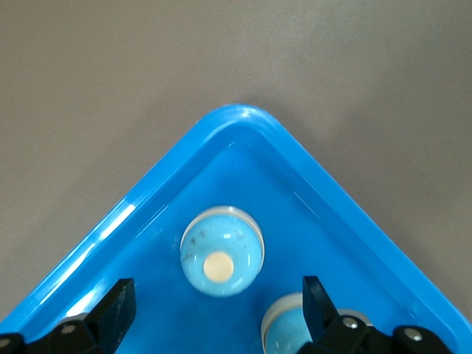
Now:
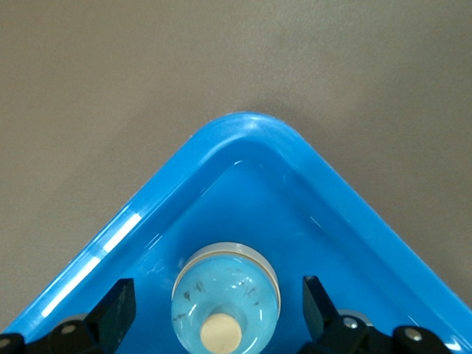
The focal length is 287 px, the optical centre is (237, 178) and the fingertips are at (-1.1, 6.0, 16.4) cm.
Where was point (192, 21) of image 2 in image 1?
[198, 33]
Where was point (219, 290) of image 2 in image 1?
[217, 237]
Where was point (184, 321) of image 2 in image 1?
[190, 260]
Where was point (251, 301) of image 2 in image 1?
[241, 245]
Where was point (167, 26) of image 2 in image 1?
[177, 36]
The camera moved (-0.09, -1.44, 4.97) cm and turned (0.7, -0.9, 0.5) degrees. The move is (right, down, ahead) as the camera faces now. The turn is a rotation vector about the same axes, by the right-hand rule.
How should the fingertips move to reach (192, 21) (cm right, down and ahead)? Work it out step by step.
In image 1: (198, 33)
Lens distortion: small
Without the rotation = (198, 33) rotated by (-0.7, 0.9, -0.5) degrees = (202, 38)
Disparity in y = 38 - 21 = 17 px
Pixels from centre = 38 - 178 = -140 px
Depth = (focal length * move down - pixels from centre * move ahead) / disparity = (287 * (-1.44) - (-140) * 4.97) / 17 = (-413.28 - (-695.8)) / 17 = 282.52 / 17 = 16.6 cm
Right of the camera = (x - centre x) * depth / focal length = (192 - 237) * 16.6 / 287 = -2.6 cm
Down from the camera = (y - centre y) * depth / focal length = (21 - 178) * 16.6 / 287 = -9.1 cm
From the fingertips = (right, down, depth) - fingertips = (-2.6, -9.1, 16.6) - (-1.1, 6.0, 16.4) = (-1.5, -15.1, 0.2) cm
Between the fingers? no
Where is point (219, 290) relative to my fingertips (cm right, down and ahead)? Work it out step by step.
In image 1: (217, 237)
Lens distortion: small
Without the rotation = (217, 237) rotated by (-0.7, 0.9, -0.5) degrees = (222, 241)
Disparity in y = 241 - 290 = -49 px
Pixels from centre = 241 - 178 = 63 px
Depth = (focal length * move down - pixels from centre * move ahead) / disparity = (287 * (-1.44) - 63 * 4.97) / (-49) = (-413.28 - 313.11) / (-49) = -726.39 / (-49) = 14.8 cm
Right of the camera = (x - centre x) * depth / focal length = (219 - 237) * 14.8 / 287 = -0.9 cm
Down from the camera = (y - centre y) * depth / focal length = (290 - 178) * 14.8 / 287 = 5.8 cm
From the fingertips = (right, down, depth) - fingertips = (-0.9, 5.8, 14.8) - (-1.1, 6.0, 16.4) = (0.2, -0.2, -1.6) cm
Between the fingers? yes
